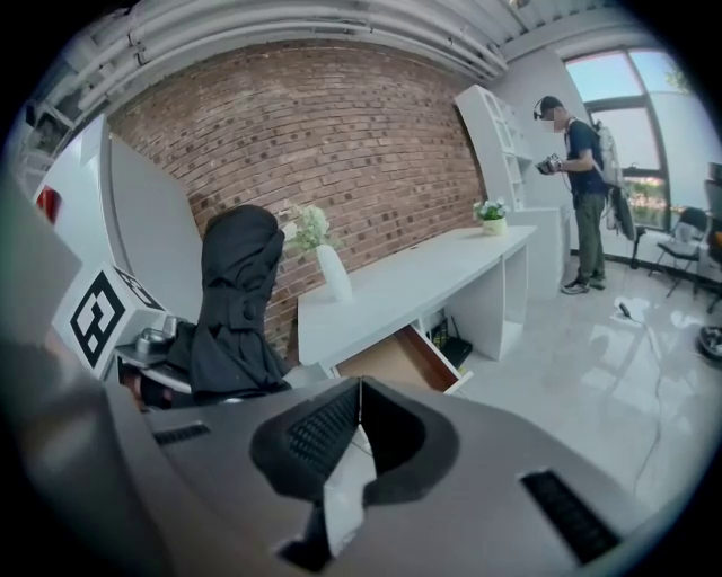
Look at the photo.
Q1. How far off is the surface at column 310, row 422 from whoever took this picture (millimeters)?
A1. 60

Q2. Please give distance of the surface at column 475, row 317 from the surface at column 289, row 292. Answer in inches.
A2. 42.2

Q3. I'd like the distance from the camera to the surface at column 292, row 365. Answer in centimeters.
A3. 94.1

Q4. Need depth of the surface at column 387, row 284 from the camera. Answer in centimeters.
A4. 60.7

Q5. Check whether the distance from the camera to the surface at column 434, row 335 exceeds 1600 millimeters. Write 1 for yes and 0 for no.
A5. 0

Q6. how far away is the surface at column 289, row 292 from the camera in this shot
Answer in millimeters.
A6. 862

